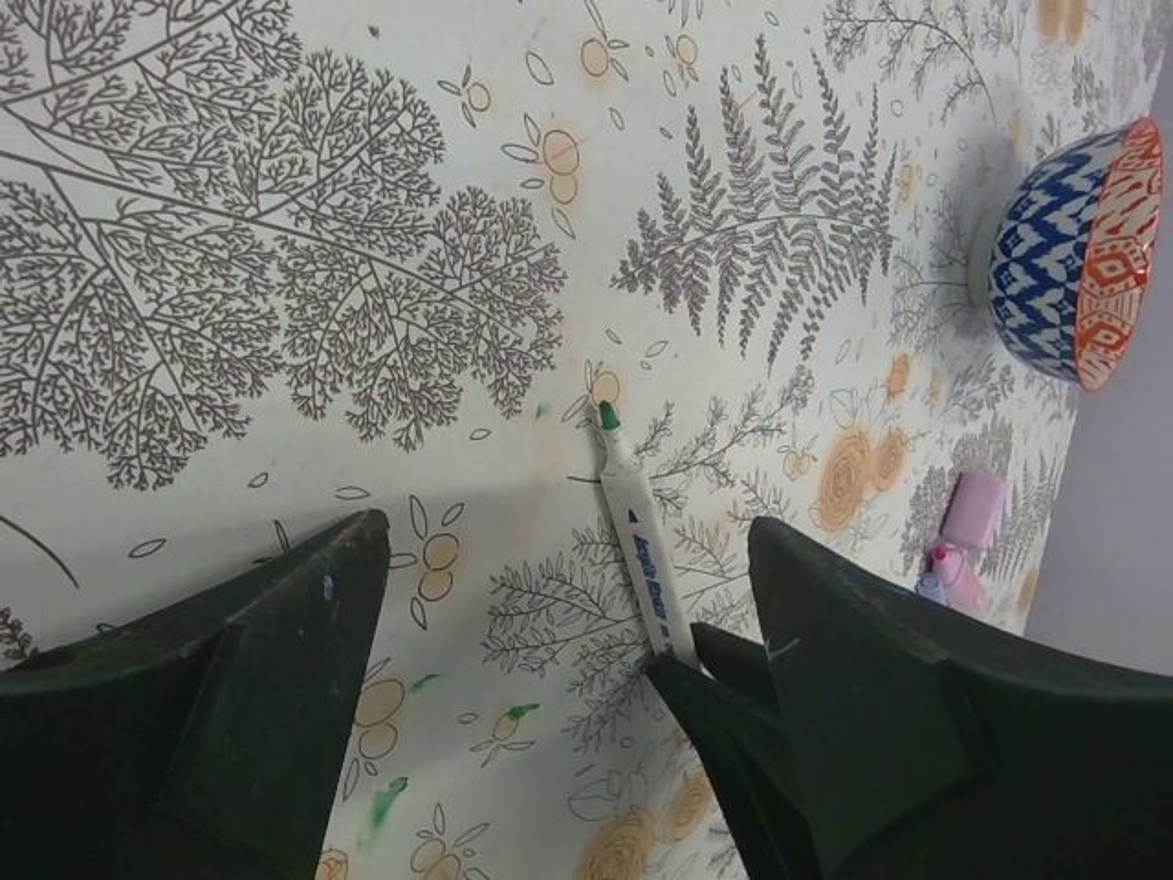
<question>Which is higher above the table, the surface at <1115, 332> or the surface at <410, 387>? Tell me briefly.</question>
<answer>The one that's higher is the surface at <1115, 332>.</answer>
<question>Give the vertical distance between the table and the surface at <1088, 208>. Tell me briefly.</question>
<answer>The surface at <1088, 208> is 2 in above the table.</answer>
